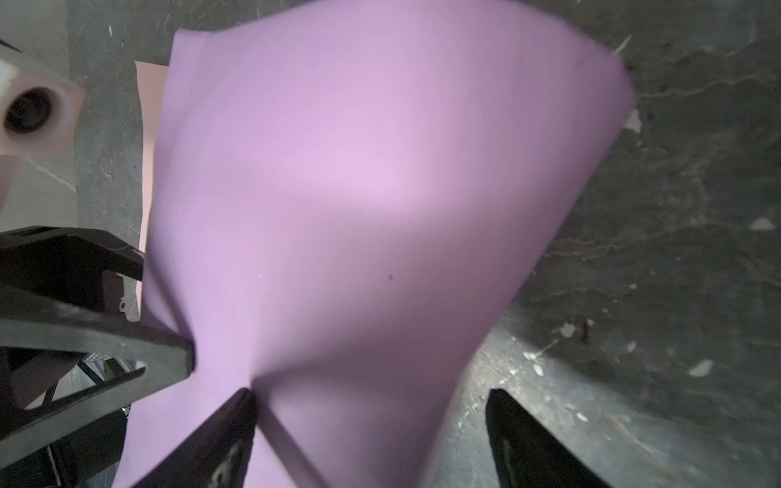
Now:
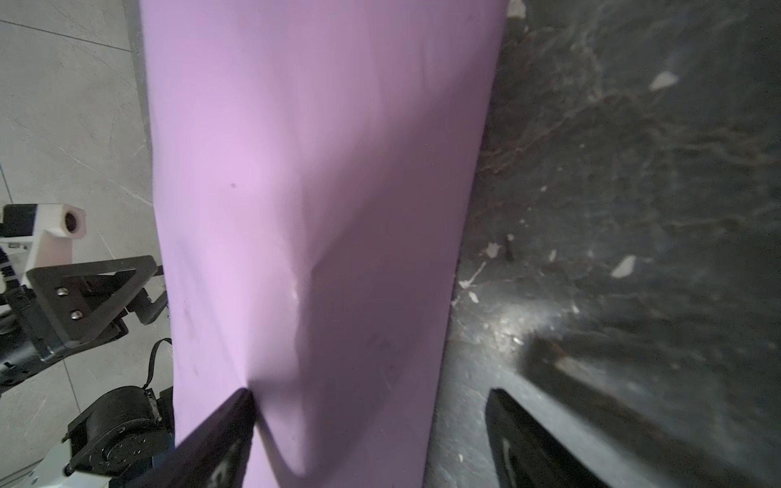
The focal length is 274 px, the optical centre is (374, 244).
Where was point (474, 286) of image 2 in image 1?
[541, 360]
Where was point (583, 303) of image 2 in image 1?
[656, 392]
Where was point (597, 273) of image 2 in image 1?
[674, 369]
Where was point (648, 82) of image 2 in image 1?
[748, 222]
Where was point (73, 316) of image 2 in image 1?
moved
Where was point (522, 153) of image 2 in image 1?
[616, 250]
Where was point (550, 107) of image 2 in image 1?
[652, 218]
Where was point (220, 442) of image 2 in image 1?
on the gripper
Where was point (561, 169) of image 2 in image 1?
[654, 273]
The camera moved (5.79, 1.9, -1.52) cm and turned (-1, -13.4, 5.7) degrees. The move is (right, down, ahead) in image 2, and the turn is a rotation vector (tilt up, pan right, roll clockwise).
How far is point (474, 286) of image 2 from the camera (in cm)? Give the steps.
Same point in image 1: (541, 360)
Lens distortion: small
Without the rotation = (541, 360) rotated by (1, 13.4, -5.7) degrees = (658, 354)
Disparity in x = 658 − 474 = 184 px
Pixels from centre = 658 − 374 = 284 px
Depth = (focal length × move right − pixels from centre × move ahead) ÷ disparity = (274 × 5.79 − 284 × (-1.52)) ÷ 184 = (1586.46 − (-431.68)) ÷ 184 = 2018.14 ÷ 184 = 11.0 cm
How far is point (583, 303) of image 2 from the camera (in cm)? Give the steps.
Same point in image 1: (656, 392)
Lens distortion: small, but non-square pixels can throw off triangulation
Estimated depth ≈ 8.6 cm
